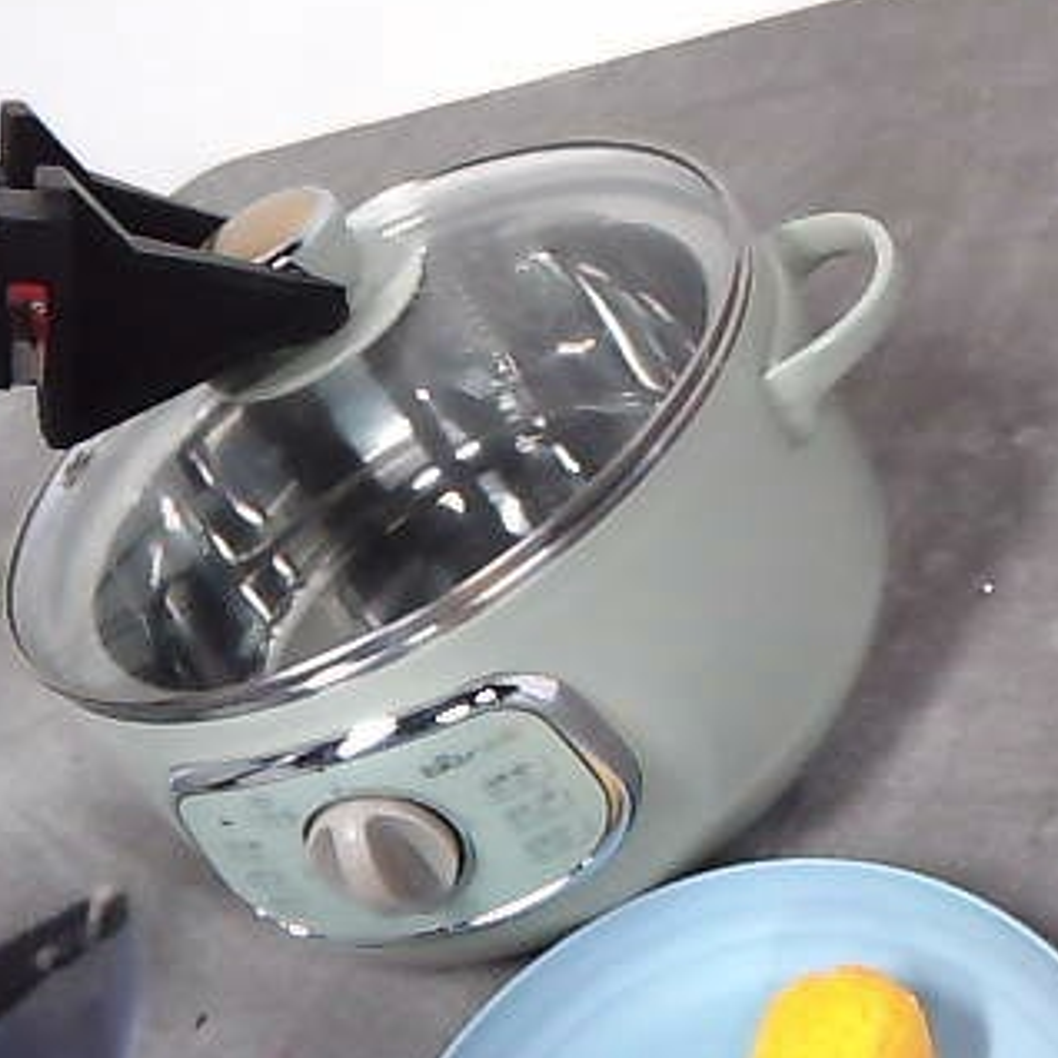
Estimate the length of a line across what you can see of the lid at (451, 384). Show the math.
True span ≈ 22.9 cm
Edge pixels: (80, 701), (700, 172)
Span in the image = √((700 − 80)² + (701 − 172)²) = 815 px
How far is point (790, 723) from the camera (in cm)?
40.9
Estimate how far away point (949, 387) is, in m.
0.544
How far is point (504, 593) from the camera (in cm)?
34.8
